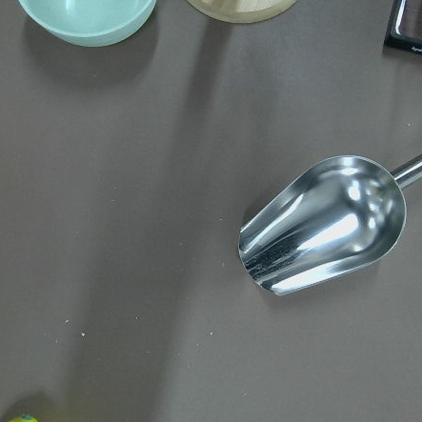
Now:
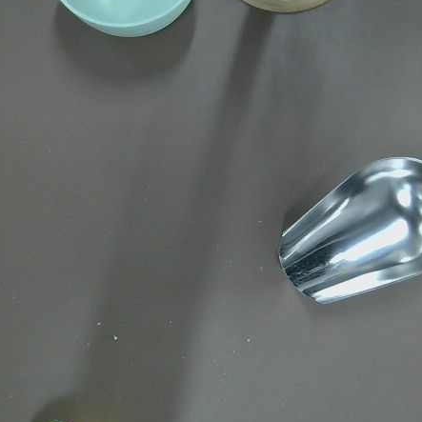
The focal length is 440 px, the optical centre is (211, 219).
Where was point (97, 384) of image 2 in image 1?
[65, 379]
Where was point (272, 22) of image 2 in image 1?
[231, 32]
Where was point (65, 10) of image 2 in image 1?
[33, 23]
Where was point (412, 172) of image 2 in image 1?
[360, 170]
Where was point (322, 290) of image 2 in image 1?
[279, 282]
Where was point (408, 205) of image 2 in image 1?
[357, 200]
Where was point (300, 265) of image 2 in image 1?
[259, 259]
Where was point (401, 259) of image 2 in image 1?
[352, 251]
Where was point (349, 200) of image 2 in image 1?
[303, 195]
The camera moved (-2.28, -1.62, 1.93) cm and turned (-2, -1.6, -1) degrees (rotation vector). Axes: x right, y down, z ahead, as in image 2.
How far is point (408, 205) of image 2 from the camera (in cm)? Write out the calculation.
In image 1: (357, 200)
Lens distortion: small
Corrected for the turn = (357, 200) rotated by (2, 1.6, 1) degrees = (372, 187)
Disparity in x = 372 - 408 = -36 px
Pixels from centre = 372 - 211 = 161 px
Depth = (focal length * move right - pixels from centre * move ahead) / disparity = (440 * (-2.28) - 161 * 1.93) / (-36) = (-1003.2 - 310.73) / (-36) = -1313.93 / (-36) = 36.5 cm
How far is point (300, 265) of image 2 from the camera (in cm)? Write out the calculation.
In image 1: (259, 259)
Lens distortion: small
Corrected for the turn = (259, 259) rotated by (2, 1.6, 1) degrees = (271, 245)
Disparity in x = 271 - 300 = -29 px
Pixels from centre = 271 - 211 = 60 px
Depth = (focal length * move right - pixels from centre * move ahead) / disparity = (440 * (-2.28) - 60 * 1.93) / (-29) = (-1003.2 - 115.8) / (-29) = -1119 / (-29) = 38.6 cm
